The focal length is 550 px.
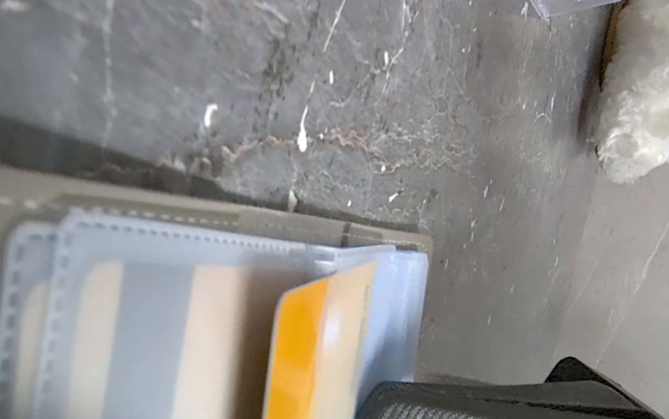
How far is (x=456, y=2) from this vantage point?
0.597 ft

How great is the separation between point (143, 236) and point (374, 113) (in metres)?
0.083

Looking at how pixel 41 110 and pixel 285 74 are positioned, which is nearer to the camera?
pixel 41 110

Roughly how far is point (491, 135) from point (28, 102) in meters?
0.209

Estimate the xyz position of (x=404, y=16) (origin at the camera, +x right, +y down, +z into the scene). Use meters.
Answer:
(0.016, -0.045, 0.150)

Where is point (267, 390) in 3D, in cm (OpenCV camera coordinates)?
(-1.2, 2.9, 9.2)

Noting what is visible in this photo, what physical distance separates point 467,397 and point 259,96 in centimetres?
8.6

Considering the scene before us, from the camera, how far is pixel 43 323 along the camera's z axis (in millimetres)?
58

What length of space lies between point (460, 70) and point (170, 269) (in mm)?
145

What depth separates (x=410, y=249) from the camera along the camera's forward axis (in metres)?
0.174

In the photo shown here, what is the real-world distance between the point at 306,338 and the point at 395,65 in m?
0.075

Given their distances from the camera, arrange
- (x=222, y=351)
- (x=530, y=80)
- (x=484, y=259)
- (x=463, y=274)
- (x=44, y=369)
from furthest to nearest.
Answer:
1. (x=530, y=80)
2. (x=484, y=259)
3. (x=463, y=274)
4. (x=222, y=351)
5. (x=44, y=369)

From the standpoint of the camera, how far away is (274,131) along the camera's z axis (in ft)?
0.341

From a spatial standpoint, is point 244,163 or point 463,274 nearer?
point 244,163

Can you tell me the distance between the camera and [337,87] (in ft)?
0.405

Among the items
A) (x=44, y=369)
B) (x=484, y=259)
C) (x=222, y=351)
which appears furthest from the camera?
(x=484, y=259)

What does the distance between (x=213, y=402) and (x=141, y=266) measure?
28 millimetres

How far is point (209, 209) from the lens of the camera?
8.8 cm

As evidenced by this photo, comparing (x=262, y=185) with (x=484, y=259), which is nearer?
(x=262, y=185)

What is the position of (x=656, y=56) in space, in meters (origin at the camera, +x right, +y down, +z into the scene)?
(0.236, -0.103, 0.469)

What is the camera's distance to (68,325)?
61 mm

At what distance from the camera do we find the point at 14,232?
55mm

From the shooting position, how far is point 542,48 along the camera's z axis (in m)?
0.306
